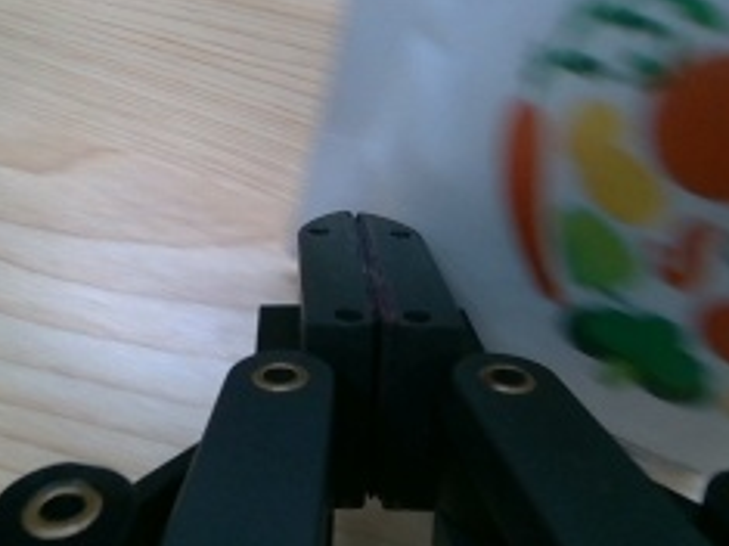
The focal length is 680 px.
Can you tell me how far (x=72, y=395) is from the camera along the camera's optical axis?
0.381ft

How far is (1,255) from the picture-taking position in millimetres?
131

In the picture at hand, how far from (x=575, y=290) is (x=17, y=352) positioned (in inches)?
3.85

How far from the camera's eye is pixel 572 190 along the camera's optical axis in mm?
71

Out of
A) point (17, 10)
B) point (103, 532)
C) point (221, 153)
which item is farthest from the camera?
point (17, 10)

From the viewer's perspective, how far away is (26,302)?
0.411 feet

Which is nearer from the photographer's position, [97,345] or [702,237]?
[702,237]

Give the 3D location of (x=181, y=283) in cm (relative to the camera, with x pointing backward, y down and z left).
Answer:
(-13.1, 0.2, 3.6)

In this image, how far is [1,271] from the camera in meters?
0.128

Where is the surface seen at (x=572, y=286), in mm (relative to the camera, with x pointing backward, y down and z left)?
(-78, 1, -23)

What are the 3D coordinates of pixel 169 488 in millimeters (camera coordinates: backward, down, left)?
(-66, 21, 20)

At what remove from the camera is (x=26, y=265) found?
5.12 inches

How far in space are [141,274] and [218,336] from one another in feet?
0.071

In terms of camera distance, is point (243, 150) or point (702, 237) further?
point (243, 150)

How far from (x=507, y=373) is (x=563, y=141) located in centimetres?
2.6

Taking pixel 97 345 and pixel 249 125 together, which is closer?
pixel 97 345

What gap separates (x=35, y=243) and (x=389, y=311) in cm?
8.9

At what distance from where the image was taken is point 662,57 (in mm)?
58

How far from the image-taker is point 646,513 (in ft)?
0.187

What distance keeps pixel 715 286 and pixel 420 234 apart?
0.123 feet

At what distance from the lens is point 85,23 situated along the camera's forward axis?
0.174 m

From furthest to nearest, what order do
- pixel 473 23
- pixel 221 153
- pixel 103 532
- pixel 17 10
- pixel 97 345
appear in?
pixel 17 10 → pixel 221 153 → pixel 97 345 → pixel 473 23 → pixel 103 532
